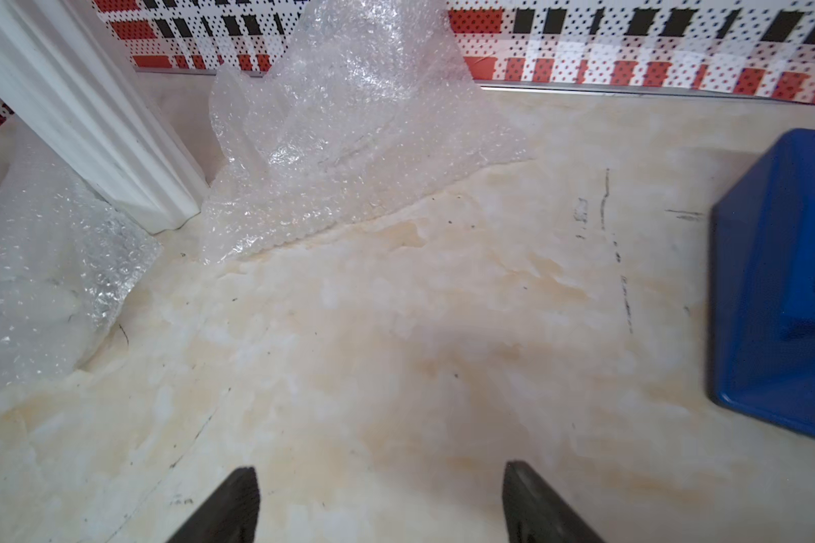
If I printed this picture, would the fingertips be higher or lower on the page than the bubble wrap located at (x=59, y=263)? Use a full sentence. In the picture, the fingertips appear lower than the bubble wrap located at (x=59, y=263).
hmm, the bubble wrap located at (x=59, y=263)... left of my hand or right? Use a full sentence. The side of the gripper that the bubble wrap located at (x=59, y=263) is on is the left.
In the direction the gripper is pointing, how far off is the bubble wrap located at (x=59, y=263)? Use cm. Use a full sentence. In the gripper's forward direction, the gap from the tips to the bubble wrap located at (x=59, y=263) measures 17.6cm.
